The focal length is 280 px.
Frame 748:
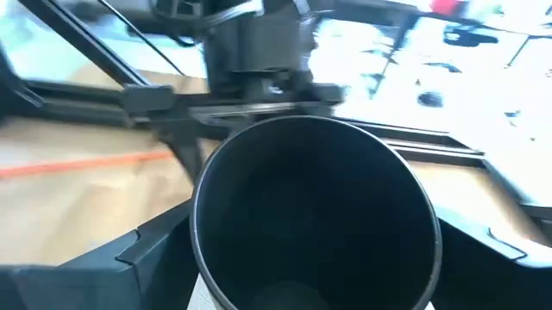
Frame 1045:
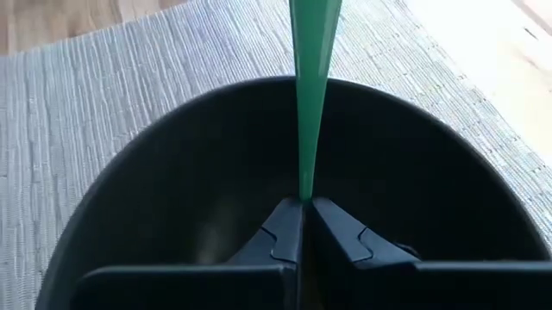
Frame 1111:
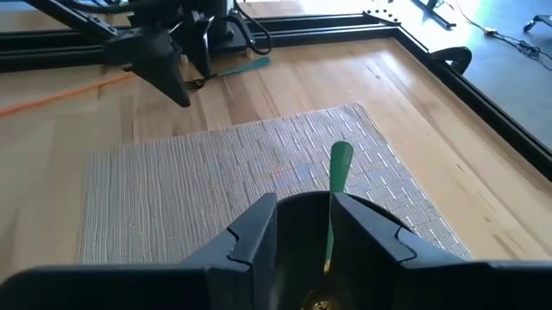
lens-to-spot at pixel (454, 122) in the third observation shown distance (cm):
41.7
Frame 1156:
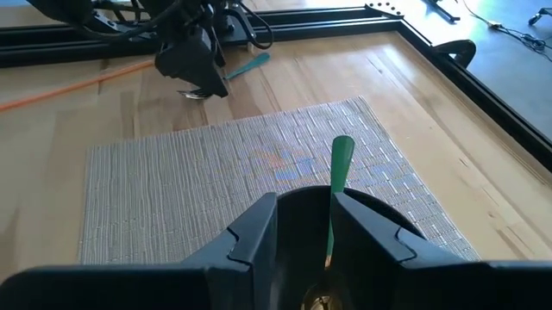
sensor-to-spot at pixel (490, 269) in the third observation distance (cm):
3.6
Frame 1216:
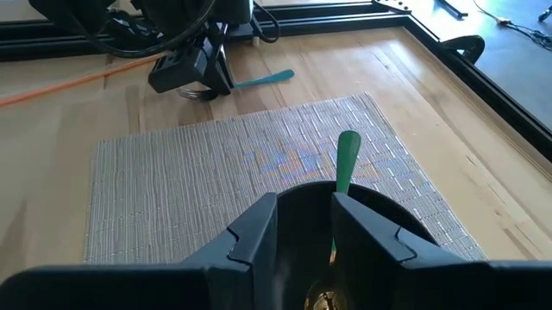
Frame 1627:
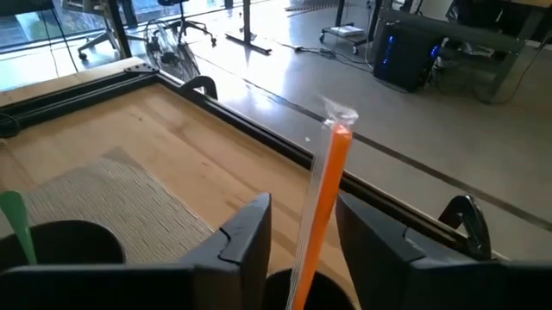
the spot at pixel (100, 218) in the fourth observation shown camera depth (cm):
26.7
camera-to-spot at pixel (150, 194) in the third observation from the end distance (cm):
28.8
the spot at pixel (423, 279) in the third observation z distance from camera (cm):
5.0
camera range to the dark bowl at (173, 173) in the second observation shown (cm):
11.9
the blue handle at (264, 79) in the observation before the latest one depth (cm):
41.3
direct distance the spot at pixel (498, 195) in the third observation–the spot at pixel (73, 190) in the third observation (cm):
48.0
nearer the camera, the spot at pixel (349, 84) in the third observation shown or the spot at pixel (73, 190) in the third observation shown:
spot at pixel (73, 190) in the third observation shown
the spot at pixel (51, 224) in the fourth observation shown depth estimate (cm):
25.9
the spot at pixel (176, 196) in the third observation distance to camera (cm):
29.4
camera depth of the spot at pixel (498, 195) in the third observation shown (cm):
33.7
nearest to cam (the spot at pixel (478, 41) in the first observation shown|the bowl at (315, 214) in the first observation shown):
bowl at (315, 214) in the first observation shown
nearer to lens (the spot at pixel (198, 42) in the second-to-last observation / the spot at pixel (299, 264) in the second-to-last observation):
spot at pixel (299, 264) in the second-to-last observation
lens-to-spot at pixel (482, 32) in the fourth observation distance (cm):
249.9
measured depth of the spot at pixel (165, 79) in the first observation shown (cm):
50.1
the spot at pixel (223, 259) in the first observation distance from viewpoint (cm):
10.6
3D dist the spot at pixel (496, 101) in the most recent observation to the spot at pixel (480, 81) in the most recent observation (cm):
39.8
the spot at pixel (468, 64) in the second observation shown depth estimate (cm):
20.7
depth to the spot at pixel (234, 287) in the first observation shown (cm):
12.2
